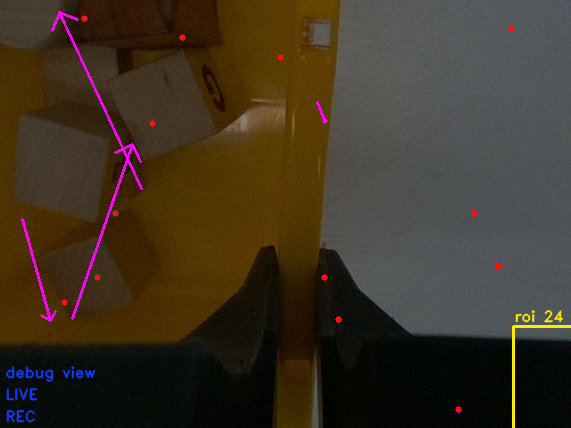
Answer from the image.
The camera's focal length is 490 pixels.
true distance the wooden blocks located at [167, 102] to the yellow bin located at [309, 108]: 7 cm.
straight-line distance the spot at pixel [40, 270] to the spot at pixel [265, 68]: 11 cm.
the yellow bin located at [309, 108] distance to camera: 11 cm.
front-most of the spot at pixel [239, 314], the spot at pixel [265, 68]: The spot at pixel [239, 314].
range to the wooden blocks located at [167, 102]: 16 cm.
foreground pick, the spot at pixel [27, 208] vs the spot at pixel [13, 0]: The spot at pixel [13, 0].
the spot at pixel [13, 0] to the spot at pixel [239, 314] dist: 12 cm.
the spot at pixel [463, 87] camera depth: 22 cm.
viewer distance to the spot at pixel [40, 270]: 19 cm.
